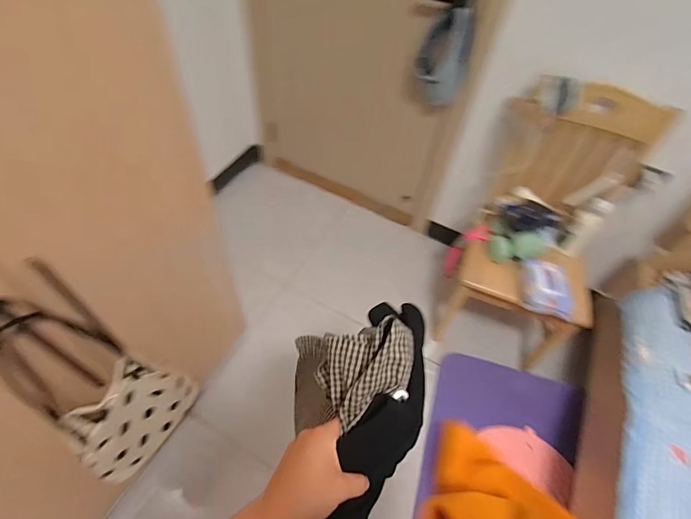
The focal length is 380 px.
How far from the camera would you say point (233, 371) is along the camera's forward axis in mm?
1428

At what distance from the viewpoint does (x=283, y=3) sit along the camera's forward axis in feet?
4.656

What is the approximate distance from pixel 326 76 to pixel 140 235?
1.092m

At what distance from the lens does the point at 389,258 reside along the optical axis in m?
1.628

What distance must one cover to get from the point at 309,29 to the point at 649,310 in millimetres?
1493

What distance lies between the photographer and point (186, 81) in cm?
149.4

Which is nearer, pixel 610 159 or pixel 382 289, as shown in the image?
pixel 610 159

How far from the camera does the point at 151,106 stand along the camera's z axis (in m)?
0.746

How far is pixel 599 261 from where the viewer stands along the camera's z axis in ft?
4.578

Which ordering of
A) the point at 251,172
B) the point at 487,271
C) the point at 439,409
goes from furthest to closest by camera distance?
the point at 251,172 → the point at 439,409 → the point at 487,271

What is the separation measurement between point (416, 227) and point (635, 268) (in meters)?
0.812

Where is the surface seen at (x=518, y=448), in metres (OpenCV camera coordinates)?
(0.592, 0.646, 1.321)

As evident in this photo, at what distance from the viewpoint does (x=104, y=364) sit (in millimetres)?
784

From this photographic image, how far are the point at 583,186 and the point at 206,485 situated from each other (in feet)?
5.239

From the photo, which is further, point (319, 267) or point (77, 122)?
point (319, 267)

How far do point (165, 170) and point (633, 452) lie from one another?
1256 millimetres

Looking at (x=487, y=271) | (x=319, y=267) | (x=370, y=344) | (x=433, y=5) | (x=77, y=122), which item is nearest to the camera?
(x=370, y=344)

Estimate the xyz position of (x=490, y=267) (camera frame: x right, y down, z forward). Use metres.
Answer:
(0.495, 0.027, 1.314)

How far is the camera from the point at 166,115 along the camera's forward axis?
775 millimetres

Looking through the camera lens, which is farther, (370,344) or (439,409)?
(439,409)

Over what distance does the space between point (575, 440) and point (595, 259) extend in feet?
2.064

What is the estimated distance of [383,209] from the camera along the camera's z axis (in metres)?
1.809

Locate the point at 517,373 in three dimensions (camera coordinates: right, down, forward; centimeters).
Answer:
(60.1, 39.6, 134.5)
